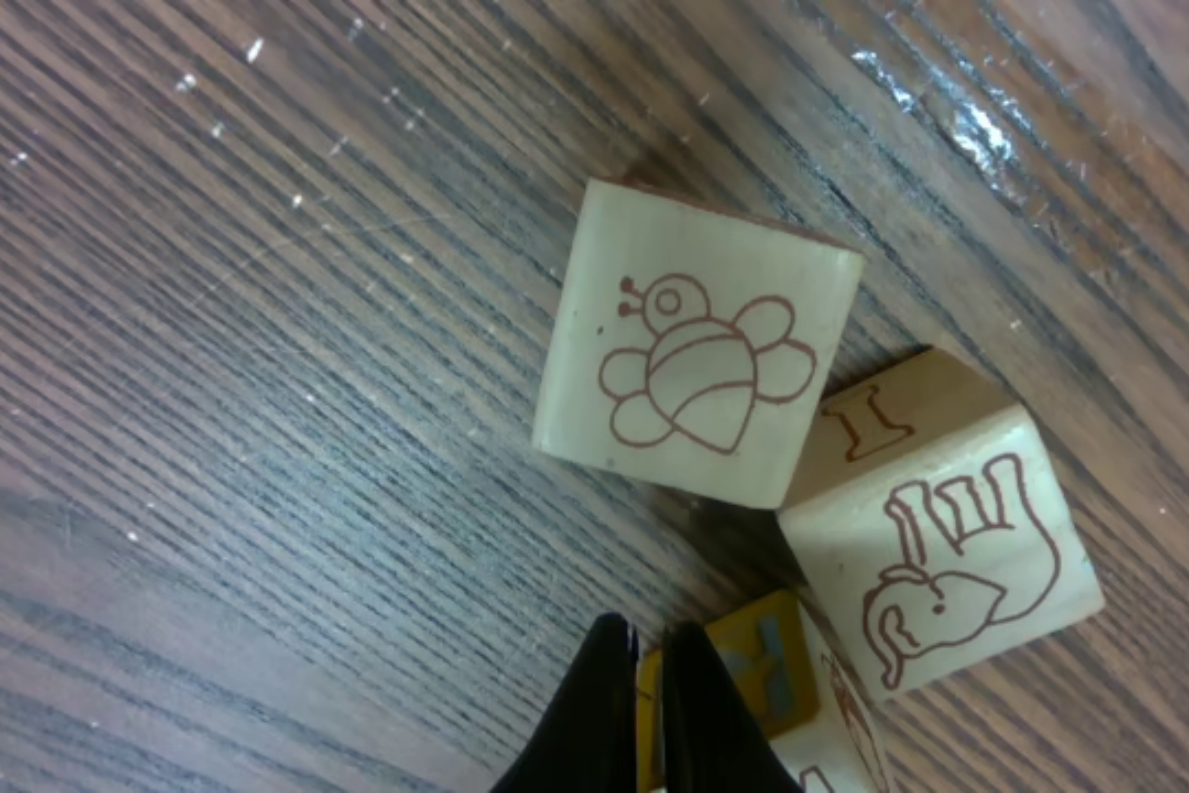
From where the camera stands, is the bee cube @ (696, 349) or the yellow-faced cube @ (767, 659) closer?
The bee cube is closer.
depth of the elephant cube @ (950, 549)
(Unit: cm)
Looks like 8 cm.
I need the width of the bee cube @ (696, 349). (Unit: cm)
Looks like 3 cm.
